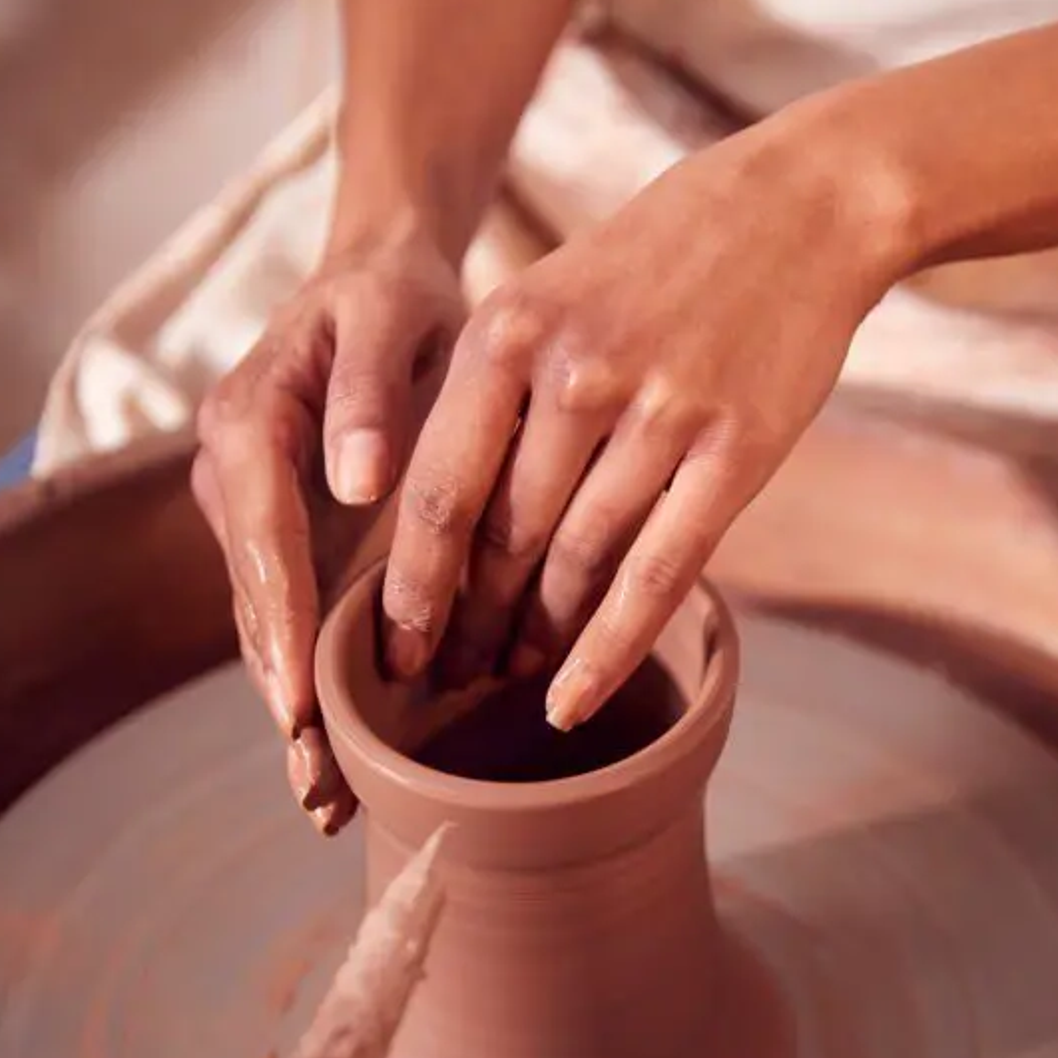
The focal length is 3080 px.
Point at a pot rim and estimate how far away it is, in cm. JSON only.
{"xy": [529, 793], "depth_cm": 69.0}
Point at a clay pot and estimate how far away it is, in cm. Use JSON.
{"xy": [556, 943], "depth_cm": 72.1}
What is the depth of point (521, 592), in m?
0.739
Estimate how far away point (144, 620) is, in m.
0.938
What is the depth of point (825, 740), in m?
0.879
